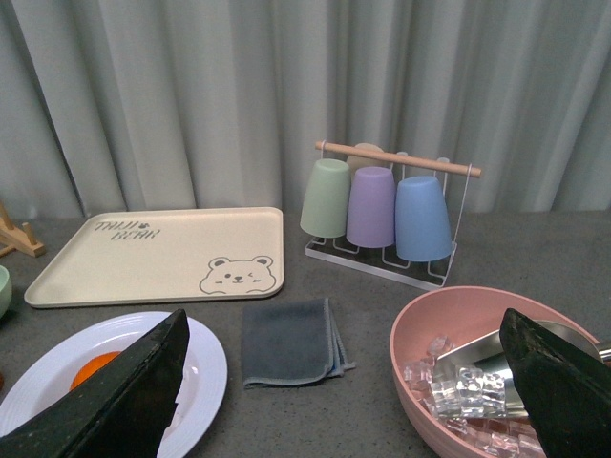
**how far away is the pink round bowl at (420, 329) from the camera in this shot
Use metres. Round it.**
About 0.41 m

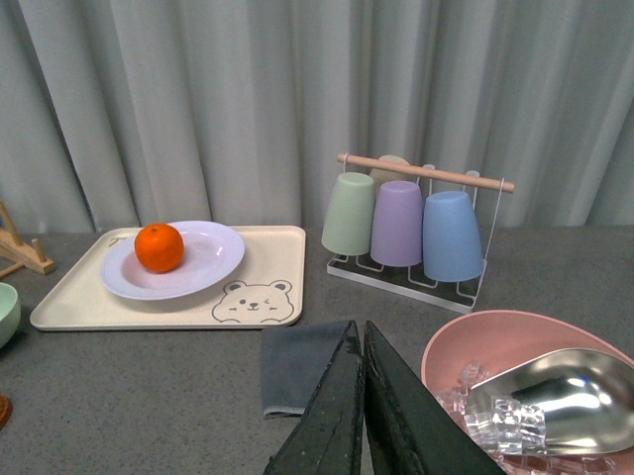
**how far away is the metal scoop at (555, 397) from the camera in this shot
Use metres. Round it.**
About 0.34 m

